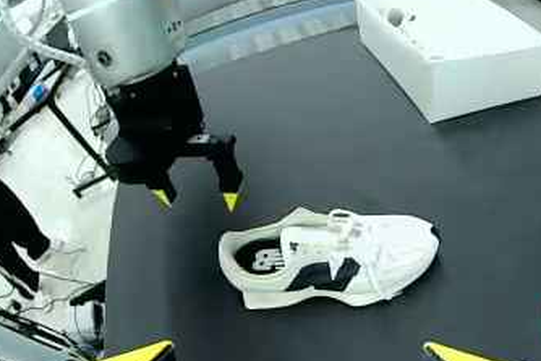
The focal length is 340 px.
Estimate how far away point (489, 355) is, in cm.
36.8
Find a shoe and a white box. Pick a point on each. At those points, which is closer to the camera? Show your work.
Shoe: pixel (324, 254), depth ≈ 40.5 cm
White box: pixel (454, 46), depth ≈ 65.3 cm
Comparison: 40.5 < 65.3
Answer: shoe
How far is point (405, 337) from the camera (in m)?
0.41
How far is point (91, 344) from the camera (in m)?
0.99
